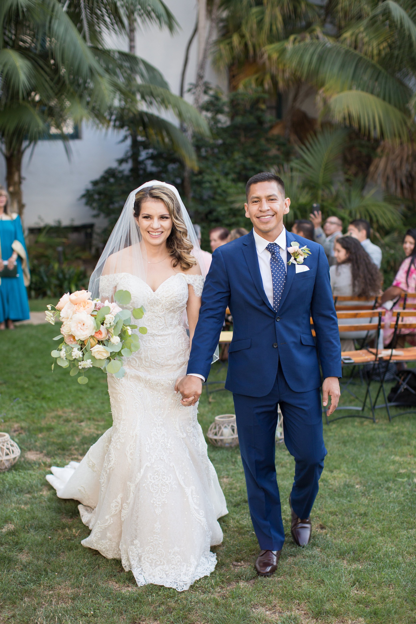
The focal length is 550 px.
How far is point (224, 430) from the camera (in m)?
4.94
